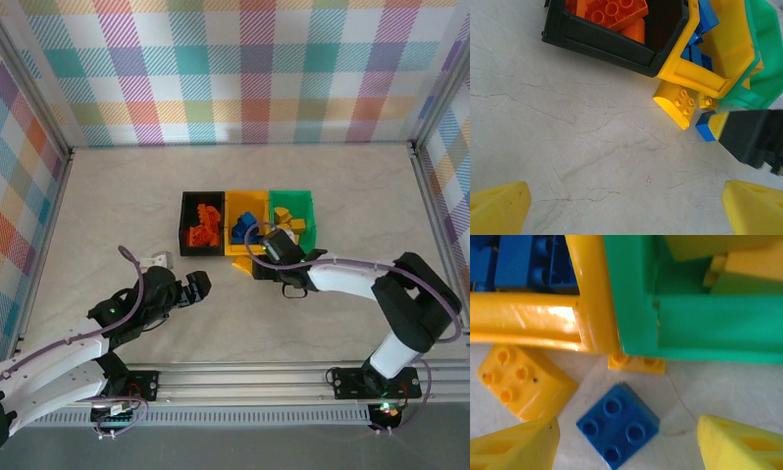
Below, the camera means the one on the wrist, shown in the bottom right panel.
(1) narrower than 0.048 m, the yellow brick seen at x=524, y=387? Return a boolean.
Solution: true
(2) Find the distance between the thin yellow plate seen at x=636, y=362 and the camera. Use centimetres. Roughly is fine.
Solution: about 10 cm
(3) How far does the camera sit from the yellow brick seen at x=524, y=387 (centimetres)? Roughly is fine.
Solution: about 11 cm
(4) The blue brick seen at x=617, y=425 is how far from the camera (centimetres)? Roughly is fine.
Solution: about 9 cm
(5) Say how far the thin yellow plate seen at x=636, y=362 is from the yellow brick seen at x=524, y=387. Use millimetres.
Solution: about 65 mm
